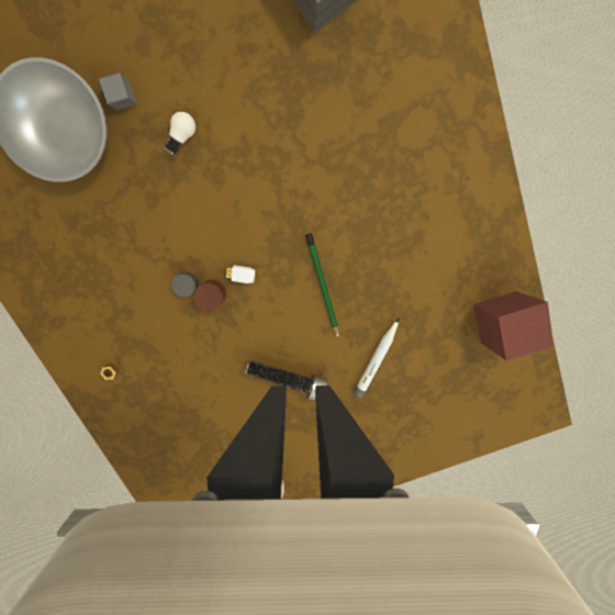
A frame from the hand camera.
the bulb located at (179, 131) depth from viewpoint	31.9 centimetres
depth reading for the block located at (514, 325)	34.6 centimetres
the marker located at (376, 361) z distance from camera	39.6 centimetres
